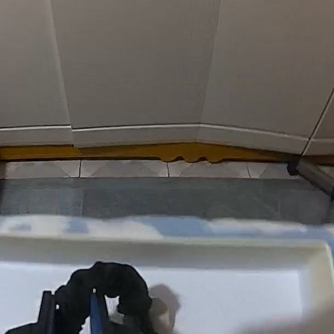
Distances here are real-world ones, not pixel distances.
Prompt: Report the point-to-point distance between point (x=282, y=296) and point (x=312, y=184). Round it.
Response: 117 cm.

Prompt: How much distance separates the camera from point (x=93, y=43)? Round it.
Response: 81 cm.

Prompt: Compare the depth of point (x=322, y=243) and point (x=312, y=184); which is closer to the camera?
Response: Point (x=322, y=243).

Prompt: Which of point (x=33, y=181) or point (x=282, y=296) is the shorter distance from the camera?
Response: Point (x=282, y=296).

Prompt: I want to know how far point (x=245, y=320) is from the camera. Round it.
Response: 16 cm.

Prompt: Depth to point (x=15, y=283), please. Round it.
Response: 15 cm.

